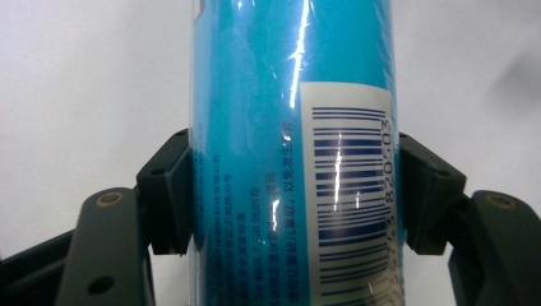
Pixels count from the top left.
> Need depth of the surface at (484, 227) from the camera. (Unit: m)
I'd estimate 0.06 m.
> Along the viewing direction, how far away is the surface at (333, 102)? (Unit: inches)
3 in, roughly.
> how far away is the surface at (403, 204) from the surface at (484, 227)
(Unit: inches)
It comes to 1 in.
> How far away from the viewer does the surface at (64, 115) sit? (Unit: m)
Looks like 0.14 m.
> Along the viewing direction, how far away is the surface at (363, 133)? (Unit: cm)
It's about 7 cm away.
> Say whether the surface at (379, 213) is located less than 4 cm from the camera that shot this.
No
